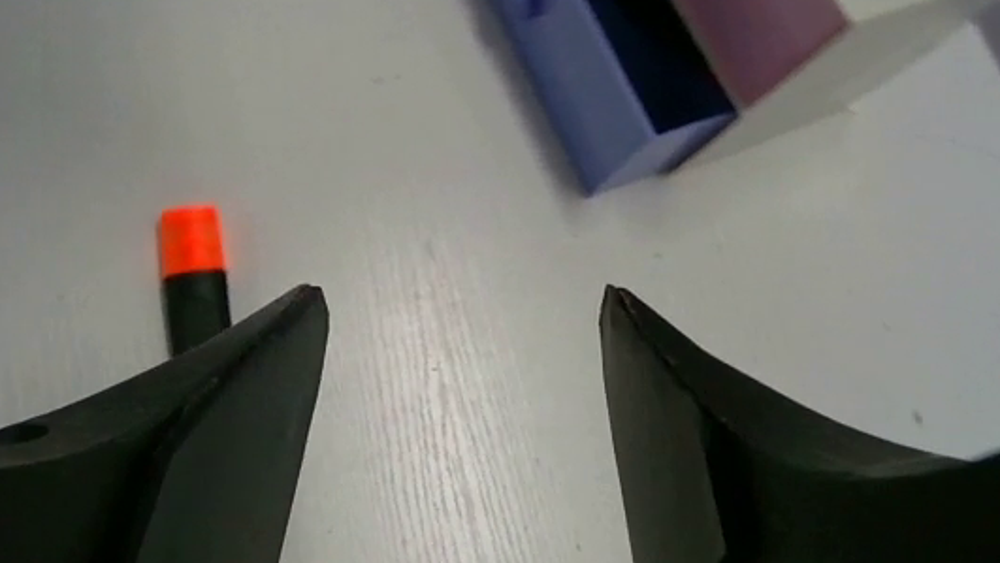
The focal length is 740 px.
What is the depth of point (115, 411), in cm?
8.4
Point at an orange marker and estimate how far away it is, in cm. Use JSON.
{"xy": [189, 230], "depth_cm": 33.9}
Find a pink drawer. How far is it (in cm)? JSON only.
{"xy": [759, 10], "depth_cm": 33.6}
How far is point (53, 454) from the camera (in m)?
0.07
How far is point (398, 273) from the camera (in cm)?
37.7
